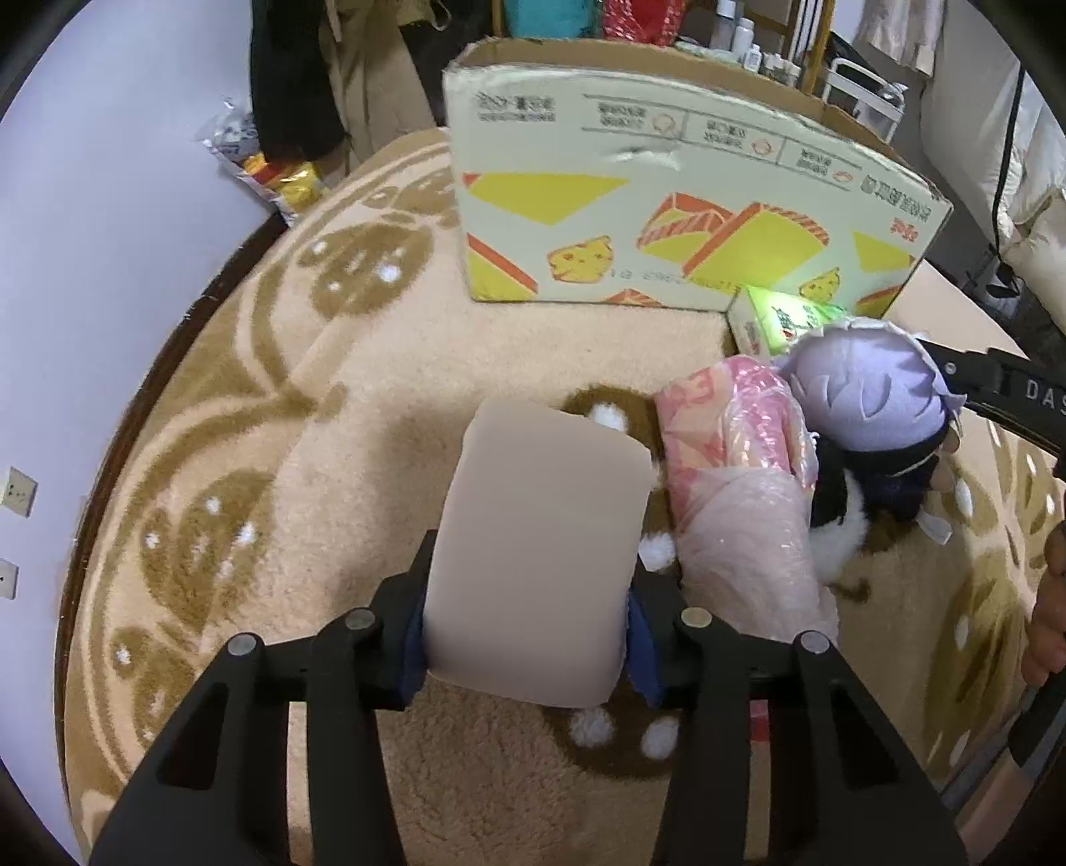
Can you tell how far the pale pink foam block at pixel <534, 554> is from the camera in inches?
3.5 inches

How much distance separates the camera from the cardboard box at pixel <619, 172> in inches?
5.0 inches

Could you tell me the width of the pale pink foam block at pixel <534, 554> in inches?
1.8 inches

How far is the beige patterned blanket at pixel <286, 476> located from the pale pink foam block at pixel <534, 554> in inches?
5.1 inches

